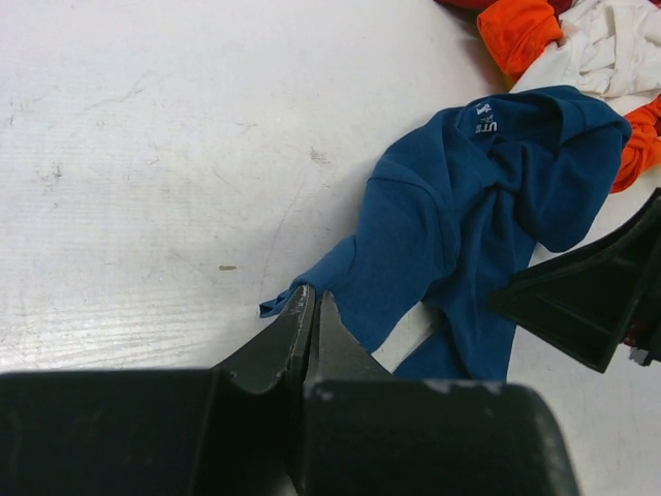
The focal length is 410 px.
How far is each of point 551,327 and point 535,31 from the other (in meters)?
0.34

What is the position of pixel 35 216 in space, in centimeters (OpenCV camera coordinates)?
(-18.1, -2.2, 24.9)

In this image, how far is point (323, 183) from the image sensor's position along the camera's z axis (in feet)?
1.15

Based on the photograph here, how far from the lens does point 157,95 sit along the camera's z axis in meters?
0.31

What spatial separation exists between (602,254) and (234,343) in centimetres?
23.4

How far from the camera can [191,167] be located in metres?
0.30

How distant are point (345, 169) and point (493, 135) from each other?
14.9 centimetres

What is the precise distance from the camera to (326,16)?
0.41 metres

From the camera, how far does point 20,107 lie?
0.861 feet

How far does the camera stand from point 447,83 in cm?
46.4

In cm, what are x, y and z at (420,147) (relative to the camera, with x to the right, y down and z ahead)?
(7.7, -8.8, 33.9)

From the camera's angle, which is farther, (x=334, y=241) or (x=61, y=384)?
(x=334, y=241)

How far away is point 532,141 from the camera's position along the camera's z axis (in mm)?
381

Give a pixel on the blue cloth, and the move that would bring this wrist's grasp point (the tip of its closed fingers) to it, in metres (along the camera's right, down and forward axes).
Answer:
[465, 207], offset (0.120, -0.055, 0.191)

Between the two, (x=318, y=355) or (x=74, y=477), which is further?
(x=318, y=355)

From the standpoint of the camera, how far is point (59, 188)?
259 mm

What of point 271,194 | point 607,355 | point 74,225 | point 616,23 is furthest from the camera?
point 616,23

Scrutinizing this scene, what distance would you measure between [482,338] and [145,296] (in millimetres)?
265
